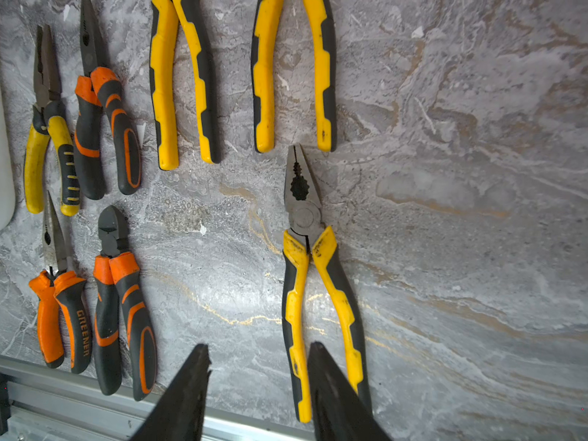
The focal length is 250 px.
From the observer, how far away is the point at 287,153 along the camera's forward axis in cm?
17.5

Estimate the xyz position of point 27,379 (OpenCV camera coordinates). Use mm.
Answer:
(-319, 178, 256)

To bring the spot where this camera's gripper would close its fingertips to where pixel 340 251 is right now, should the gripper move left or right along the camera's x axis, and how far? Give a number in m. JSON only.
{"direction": "right", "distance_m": 0.043}

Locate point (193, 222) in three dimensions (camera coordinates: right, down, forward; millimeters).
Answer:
(-84, 1, 194)

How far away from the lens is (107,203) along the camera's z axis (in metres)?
0.210

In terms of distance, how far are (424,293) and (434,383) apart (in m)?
0.056

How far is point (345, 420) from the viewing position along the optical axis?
0.069 m

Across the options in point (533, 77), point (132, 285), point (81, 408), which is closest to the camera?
point (533, 77)

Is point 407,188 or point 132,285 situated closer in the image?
point 407,188

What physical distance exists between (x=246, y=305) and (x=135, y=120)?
6.85 inches

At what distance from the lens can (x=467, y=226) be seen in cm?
16.1

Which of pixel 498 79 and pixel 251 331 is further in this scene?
pixel 251 331

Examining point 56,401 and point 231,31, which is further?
point 56,401

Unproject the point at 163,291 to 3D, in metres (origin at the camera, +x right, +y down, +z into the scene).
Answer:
(-0.117, 0.059, 0.206)

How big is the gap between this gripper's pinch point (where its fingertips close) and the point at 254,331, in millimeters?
105

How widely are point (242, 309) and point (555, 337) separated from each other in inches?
7.43

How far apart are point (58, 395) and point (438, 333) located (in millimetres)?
384

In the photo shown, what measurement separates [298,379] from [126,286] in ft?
0.507

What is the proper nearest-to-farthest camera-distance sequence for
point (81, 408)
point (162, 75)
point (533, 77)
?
point (533, 77) → point (162, 75) → point (81, 408)

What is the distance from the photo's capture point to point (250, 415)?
201 millimetres

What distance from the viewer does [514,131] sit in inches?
5.98

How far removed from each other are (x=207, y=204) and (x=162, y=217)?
0.045m

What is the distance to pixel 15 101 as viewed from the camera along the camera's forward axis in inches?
8.73

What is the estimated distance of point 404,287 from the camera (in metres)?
0.170

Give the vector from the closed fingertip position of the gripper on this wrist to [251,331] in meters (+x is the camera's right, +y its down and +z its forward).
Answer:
(-0.023, 0.032, 0.098)

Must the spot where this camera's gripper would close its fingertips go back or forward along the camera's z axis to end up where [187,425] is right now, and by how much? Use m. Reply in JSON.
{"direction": "back", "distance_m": 0.020}

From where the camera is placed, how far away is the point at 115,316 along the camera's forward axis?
8.25 inches
